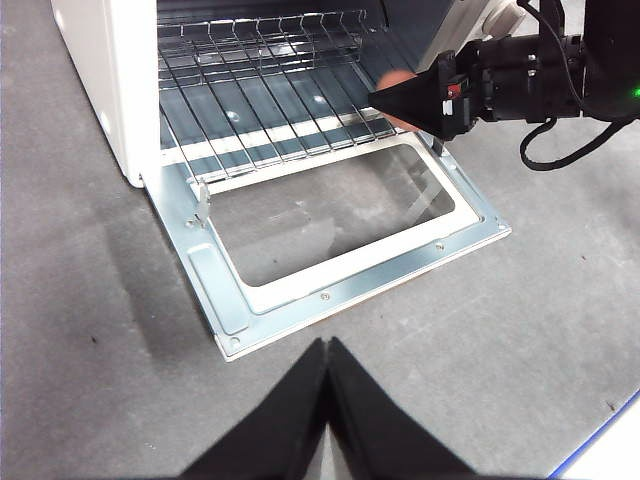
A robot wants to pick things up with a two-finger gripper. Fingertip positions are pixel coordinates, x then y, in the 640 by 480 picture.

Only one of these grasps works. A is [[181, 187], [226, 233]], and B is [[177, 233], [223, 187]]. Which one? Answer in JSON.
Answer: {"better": "B", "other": "blocked"}

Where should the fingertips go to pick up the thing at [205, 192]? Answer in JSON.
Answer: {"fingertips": [[180, 232], [224, 189]]}

